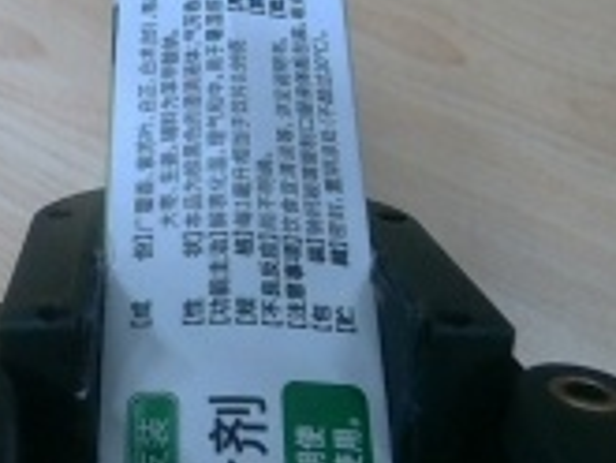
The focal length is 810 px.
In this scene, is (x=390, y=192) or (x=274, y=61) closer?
(x=274, y=61)

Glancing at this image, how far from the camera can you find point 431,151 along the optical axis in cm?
21.3

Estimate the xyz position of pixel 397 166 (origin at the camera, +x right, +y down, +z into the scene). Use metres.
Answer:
(0.021, -0.016, 0.210)

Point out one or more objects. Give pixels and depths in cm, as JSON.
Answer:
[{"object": "carton", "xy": [225, 1], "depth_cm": 10.0}]

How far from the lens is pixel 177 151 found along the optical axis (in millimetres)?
90

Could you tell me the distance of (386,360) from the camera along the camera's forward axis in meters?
0.09

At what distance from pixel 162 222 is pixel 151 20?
1.09 inches

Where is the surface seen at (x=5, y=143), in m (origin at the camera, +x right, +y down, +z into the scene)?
(-0.076, -0.022, 0.194)

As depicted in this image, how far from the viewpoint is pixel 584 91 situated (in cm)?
22.8

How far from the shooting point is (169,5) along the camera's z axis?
9.9cm

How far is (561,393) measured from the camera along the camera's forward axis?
0.08 meters

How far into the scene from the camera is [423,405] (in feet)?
0.26

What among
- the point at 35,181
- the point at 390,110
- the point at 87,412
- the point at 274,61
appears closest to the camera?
the point at 87,412

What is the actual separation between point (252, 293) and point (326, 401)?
0.01 meters

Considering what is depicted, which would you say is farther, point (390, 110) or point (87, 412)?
point (390, 110)

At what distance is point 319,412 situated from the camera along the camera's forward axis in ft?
0.26

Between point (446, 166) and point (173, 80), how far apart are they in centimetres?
12.8
